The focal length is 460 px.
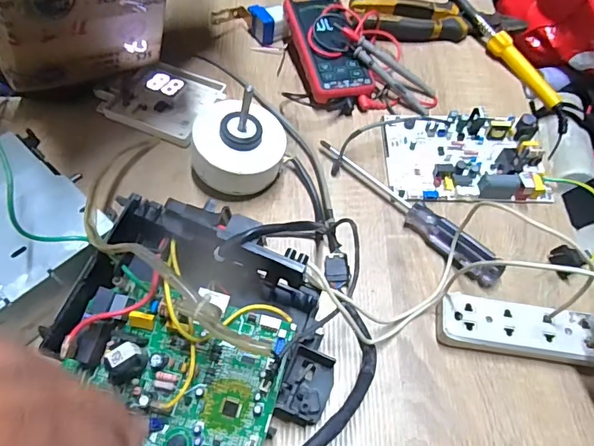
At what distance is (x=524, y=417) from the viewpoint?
37.4 centimetres

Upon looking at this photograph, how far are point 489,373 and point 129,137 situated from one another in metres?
0.425

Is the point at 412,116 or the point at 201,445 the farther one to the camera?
the point at 412,116

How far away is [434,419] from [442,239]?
16.2cm

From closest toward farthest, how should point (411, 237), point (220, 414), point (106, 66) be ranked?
point (220, 414)
point (411, 237)
point (106, 66)

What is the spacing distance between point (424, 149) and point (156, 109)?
0.300m

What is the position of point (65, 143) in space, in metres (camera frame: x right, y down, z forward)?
(-0.249, -0.086, 0.507)

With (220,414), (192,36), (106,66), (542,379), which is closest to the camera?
(220,414)

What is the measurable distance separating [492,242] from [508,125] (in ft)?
0.471

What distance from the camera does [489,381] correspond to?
0.389m

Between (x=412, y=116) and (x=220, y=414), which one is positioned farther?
(x=412, y=116)

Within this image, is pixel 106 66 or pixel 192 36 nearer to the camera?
pixel 106 66

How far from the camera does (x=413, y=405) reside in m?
0.381

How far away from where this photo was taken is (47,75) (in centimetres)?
47.4

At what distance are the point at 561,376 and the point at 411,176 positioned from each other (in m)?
0.233

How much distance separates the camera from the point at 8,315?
36.0 centimetres

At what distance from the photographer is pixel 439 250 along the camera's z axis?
447 mm

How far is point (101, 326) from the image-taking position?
0.333m

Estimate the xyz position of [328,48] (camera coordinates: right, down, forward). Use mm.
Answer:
(37, -203, 539)

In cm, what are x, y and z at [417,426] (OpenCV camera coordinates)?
(9.9, 16.6, 37.2)

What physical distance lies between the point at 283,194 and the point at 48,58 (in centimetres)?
26.2

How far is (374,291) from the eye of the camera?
0.428 m

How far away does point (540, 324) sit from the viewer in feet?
1.291
